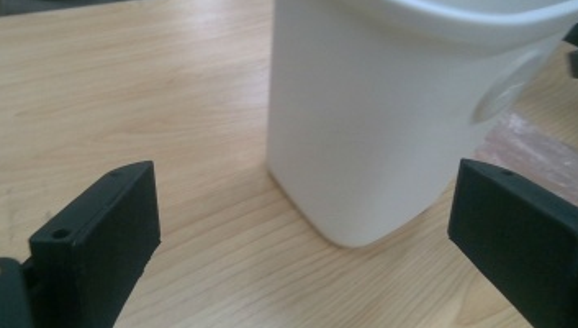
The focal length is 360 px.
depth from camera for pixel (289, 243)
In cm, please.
Estimated at 22.7 cm.
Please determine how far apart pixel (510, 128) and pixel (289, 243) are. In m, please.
0.252 m or so.
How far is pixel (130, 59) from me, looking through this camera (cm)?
Around 33.9 cm.
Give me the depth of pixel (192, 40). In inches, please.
About 15.0 in.
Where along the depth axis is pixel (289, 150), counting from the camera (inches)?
That's 8.7 in.
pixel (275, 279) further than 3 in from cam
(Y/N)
Y
